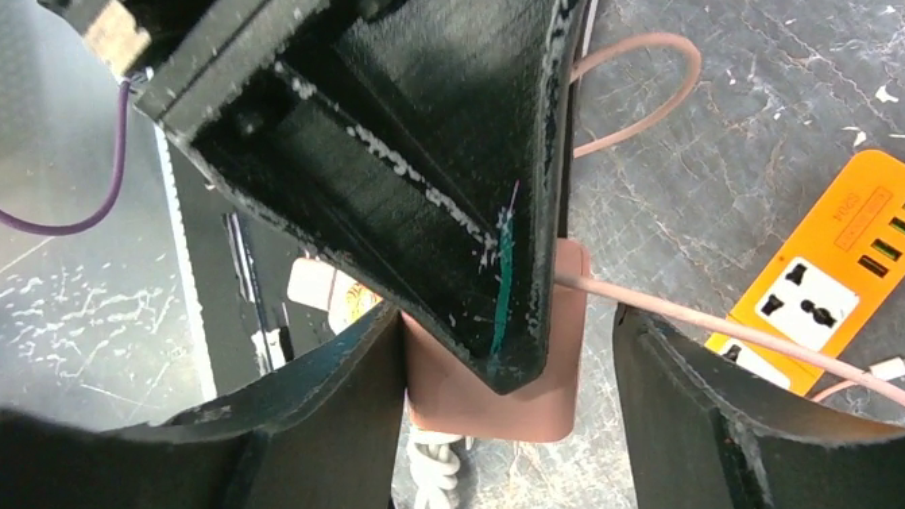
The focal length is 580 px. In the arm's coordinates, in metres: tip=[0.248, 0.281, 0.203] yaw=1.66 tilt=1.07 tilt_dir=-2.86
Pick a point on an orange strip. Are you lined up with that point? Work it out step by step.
Orange strip: at (839, 272)
Where the gripper would land if it went straight down: (511, 305)
Offset right in the image ~ 0.103 m
Offset up in the image ~ 0.020 m
Image right, in the arm's axes = (cos(yaw), sin(yaw)) = (cos(1.66), sin(1.66)) = (-0.089, 0.996)
Image up, in the arm's axes = (-sin(yaw), cos(yaw)) = (-0.996, -0.089)
Move = offset right * image right + offset up * image up = 0.103 * (-0.089, 0.996) + 0.020 * (-0.996, -0.089) = (-0.029, 0.101) m
Goal = tip + move = (0.248, 0.281) + (-0.029, 0.101) = (0.219, 0.382) m
Distance to move = sqrt((-0.029)**2 + 0.101**2) = 0.105 m
Lined up (within 0.02 m)? 0.105 >= 0.02, so no
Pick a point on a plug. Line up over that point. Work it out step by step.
Plug: at (542, 407)
Where the gripper would land if it went straight down: (511, 305)
Offset right in the image ~ 0.012 m
Offset up in the image ~ -0.023 m
Image right, in the arm's axes = (cos(yaw), sin(yaw)) = (cos(1.66), sin(1.66)) = (-0.089, 0.996)
Image up, in the arm's axes = (-sin(yaw), cos(yaw)) = (-0.996, -0.089)
Move = offset right * image right + offset up * image up = 0.012 * (-0.089, 0.996) + (-0.023) * (-0.996, -0.089) = (0.022, 0.014) m
Goal = tip + move = (0.248, 0.281) + (0.022, 0.014) = (0.270, 0.295) m
Distance to move = sqrt(0.022**2 + 0.014**2) = 0.026 m
Lined up to begin with (within 0.02 m)? 0.026 >= 0.02, so no
